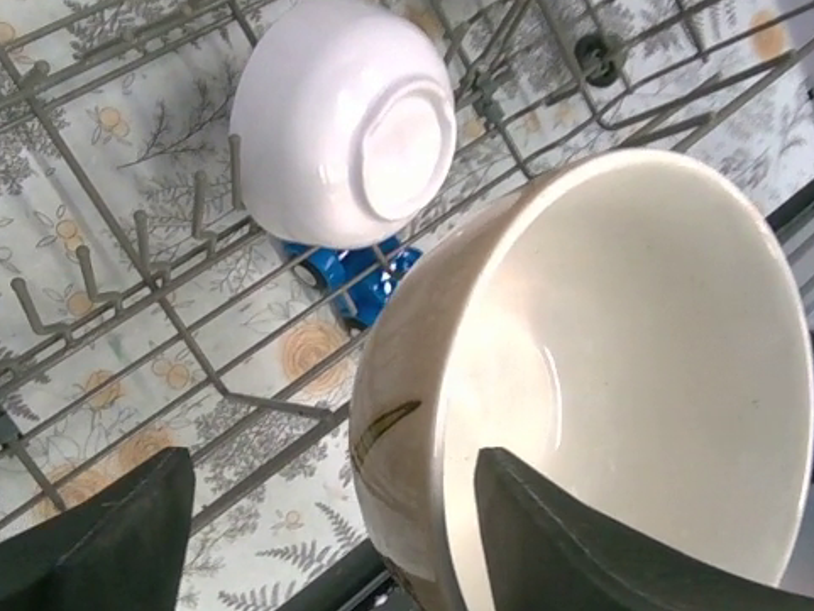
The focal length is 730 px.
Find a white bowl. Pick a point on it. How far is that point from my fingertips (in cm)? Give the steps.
Where the fingertips would meet: pixel (338, 453), depth ≈ 14.9 cm
White bowl: pixel (342, 109), depth ≈ 28.0 cm
Forward = object depth − fingertip depth = 28.0 − 14.9 = 13.1 cm
Right of the fingertips ≈ 0.0 cm
Down from the fingertips ≈ -11.6 cm
Total distance = √(forward² + right² + down²) = √(13.1² + 0.0² + (-11.6)²) = 17.5 cm
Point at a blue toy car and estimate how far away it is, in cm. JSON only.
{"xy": [327, 268], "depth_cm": 38.2}
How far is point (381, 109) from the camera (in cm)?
28.4
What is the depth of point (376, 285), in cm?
39.0
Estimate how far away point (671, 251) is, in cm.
17.3
